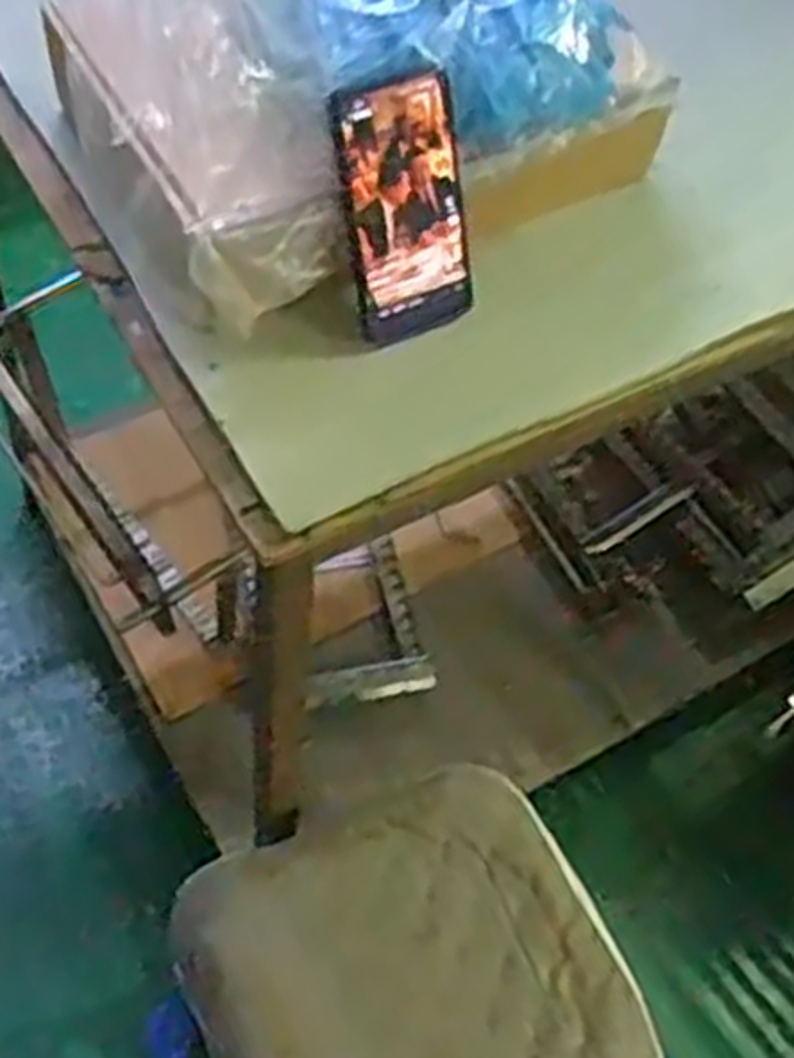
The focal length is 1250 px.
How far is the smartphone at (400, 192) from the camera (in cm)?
76.0
